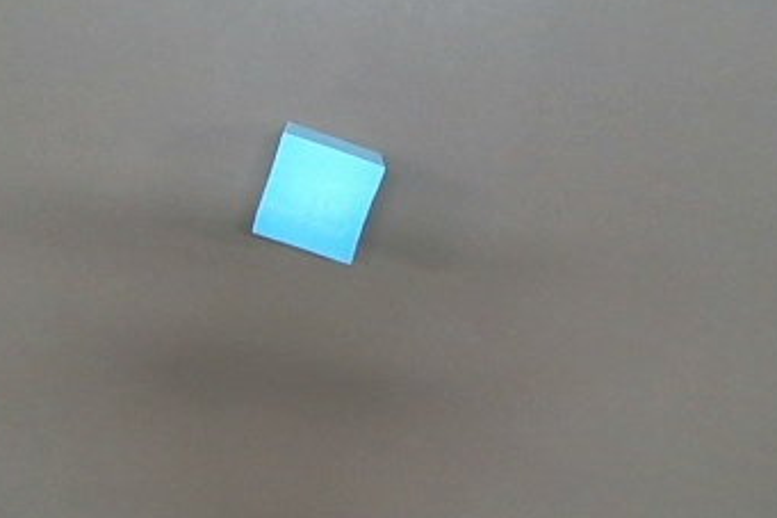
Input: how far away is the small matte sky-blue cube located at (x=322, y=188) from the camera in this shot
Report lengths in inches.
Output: ~20 inches
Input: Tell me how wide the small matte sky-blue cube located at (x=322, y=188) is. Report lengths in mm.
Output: ~59 millimetres
